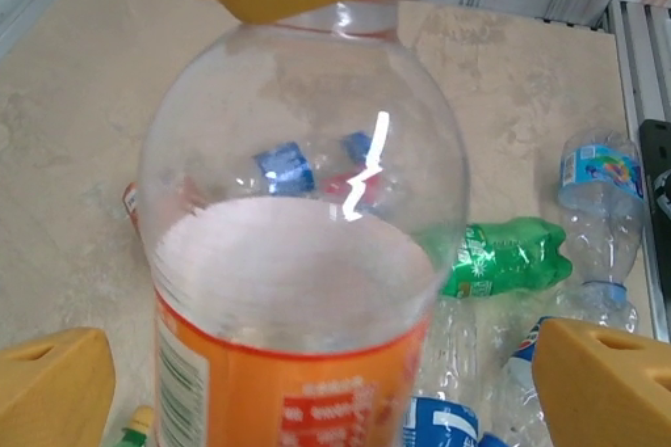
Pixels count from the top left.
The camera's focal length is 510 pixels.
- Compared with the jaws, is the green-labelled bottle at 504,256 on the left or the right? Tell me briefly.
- Right, as far as I can tell.
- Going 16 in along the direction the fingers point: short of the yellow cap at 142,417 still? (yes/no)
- No
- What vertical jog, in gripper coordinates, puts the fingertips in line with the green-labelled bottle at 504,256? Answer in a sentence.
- The up/down offset of the green-labelled bottle at 504,256 from the tool axis, in the gripper's own frame, is 6.7 in down.
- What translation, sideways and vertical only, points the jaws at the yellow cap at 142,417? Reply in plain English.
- Needs 4.7 in left and 9.5 in down to point at the yellow cap at 142,417.
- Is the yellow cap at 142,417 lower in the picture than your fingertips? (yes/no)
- Yes.
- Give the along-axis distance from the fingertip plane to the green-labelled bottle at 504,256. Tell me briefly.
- Approx. 10.0 in.
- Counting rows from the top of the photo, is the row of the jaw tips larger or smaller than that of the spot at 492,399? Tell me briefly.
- The row number is smaller for the jaw tips.
